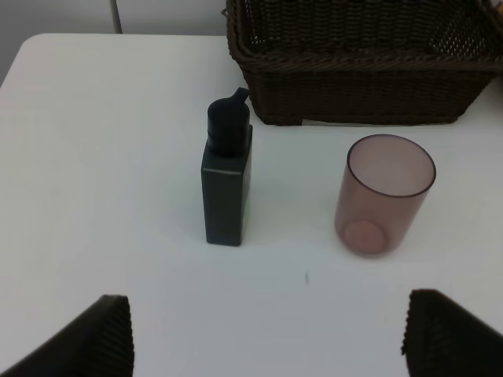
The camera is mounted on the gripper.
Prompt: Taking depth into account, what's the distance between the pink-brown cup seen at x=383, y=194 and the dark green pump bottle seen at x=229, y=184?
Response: About 11.7 cm.

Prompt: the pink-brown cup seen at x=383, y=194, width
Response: Probably around 6.3 cm.

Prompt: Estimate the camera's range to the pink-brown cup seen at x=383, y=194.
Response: Estimated at 35.8 cm.

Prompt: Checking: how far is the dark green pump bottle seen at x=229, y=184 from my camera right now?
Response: Close to 37.2 cm.

